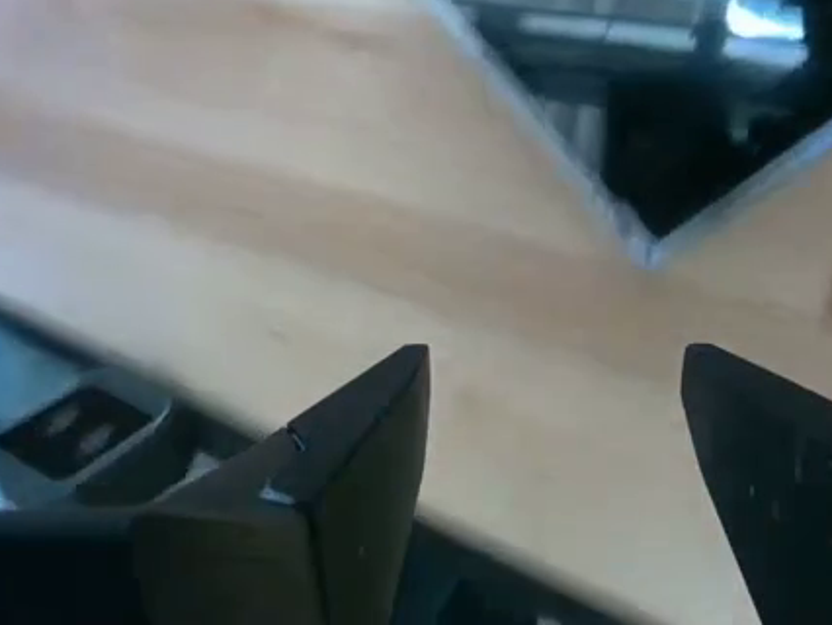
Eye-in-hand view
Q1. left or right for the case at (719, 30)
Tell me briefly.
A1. Right, that's it.

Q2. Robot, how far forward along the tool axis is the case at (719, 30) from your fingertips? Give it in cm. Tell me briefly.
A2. 2.5 cm.

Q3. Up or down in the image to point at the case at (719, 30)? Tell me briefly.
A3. I'd say up.

